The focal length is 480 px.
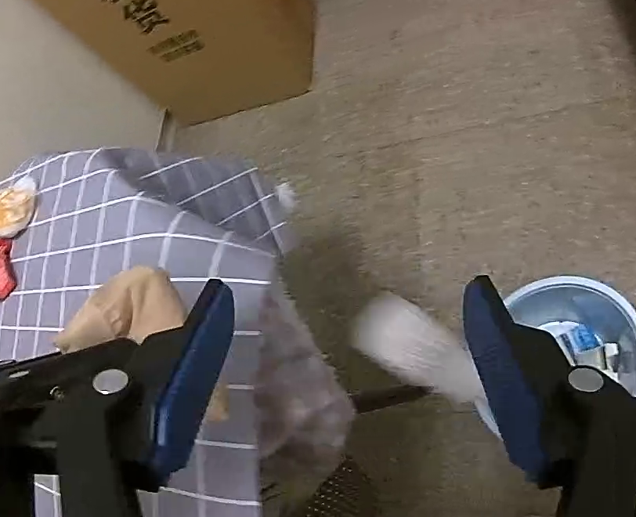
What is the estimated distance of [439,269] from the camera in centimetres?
95.0

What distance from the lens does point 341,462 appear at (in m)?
0.647

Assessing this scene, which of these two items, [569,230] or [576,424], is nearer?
[576,424]

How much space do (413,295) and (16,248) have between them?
2.413 ft

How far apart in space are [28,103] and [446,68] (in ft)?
3.277

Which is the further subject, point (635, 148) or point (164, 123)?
point (164, 123)

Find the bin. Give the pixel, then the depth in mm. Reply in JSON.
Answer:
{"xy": [629, 308], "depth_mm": 538}

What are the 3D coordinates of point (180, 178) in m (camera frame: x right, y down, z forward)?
(-0.143, -0.080, 0.483)

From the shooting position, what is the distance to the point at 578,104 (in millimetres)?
890

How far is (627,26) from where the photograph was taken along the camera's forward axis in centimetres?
86.1

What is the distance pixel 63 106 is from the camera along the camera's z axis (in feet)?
3.337

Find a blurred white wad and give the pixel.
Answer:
(408, 345)

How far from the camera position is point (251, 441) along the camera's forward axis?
0.246 meters

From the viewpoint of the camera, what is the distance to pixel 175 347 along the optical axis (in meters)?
0.093

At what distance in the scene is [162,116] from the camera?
4.475 ft

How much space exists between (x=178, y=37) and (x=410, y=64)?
0.579m

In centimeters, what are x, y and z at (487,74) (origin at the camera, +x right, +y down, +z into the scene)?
(39.3, -41.8, 100.9)

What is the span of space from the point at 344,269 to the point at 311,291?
0.288ft

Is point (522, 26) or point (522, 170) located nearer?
point (522, 170)
